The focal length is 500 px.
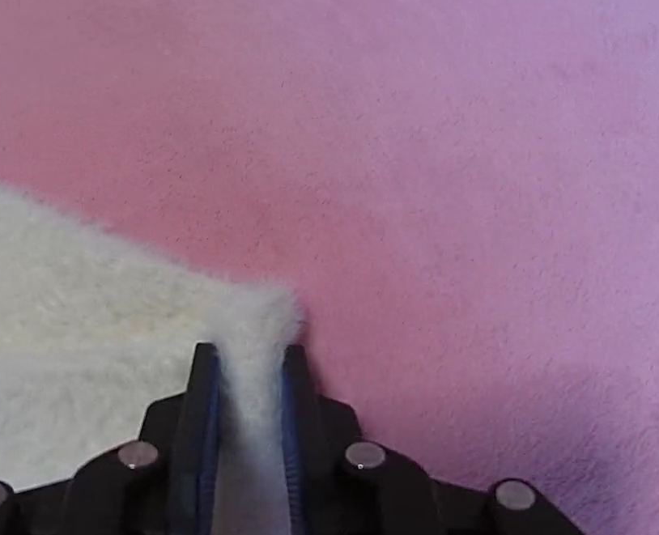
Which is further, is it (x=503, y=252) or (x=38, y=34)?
(x=38, y=34)

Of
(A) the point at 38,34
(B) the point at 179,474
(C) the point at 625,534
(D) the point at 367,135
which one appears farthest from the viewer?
(A) the point at 38,34

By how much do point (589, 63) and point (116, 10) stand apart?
195 mm

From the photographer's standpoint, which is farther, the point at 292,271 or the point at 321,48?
the point at 321,48

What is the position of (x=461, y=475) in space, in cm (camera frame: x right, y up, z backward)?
(3.3, -5.0, -11.0)

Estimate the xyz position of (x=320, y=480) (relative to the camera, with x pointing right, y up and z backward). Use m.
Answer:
(-0.001, -0.034, -0.074)

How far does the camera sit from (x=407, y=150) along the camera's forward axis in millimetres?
142

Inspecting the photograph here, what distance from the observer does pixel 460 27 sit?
158 millimetres

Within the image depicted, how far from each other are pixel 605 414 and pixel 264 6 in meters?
0.18

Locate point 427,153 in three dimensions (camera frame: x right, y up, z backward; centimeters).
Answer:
(2.9, 3.3, -14.1)

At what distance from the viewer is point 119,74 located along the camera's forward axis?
0.544 ft

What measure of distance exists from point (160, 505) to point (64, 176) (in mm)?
126

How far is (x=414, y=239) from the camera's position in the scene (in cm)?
13.2

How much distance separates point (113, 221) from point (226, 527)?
0.307 feet

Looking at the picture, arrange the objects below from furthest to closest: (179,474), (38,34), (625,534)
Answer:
(38,34) > (625,534) > (179,474)

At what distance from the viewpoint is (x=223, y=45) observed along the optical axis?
0.540ft

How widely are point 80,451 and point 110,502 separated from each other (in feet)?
0.16

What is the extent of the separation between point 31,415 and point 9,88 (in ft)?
0.49

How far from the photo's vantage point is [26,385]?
0.11 m

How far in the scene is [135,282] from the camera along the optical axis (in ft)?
0.40

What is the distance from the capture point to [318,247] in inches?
5.24

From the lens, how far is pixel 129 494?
6.5cm

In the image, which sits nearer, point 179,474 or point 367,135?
point 179,474
